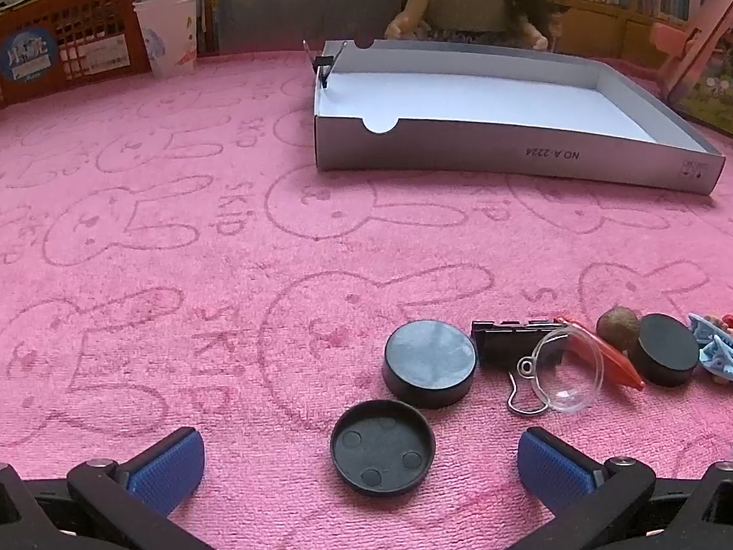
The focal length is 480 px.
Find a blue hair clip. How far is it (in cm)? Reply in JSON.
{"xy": [722, 357], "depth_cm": 16.8}
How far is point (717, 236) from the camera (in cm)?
25.7
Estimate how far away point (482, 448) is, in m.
0.156
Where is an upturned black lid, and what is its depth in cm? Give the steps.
Pixel: (383, 448)
Opposite edges: (330, 448), (434, 448)
Apparent size = 434 - 330 = 104 px
Real size ≈ 3.4 cm
Distance from the camera = focal length · real size / apparent size = 480 · 3.4 / 104 = 15.7 cm
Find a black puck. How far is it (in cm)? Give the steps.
Pixel: (429, 364)
Opposite edges: (382, 364), (476, 364)
Apparent size = 476 - 382 = 94 px
Real size ≈ 3.4 cm
Distance from the camera = focal length · real size / apparent size = 480 · 3.4 / 94 = 17.4 cm
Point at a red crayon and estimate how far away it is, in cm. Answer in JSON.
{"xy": [619, 359], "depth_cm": 17.0}
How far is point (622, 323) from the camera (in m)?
0.175
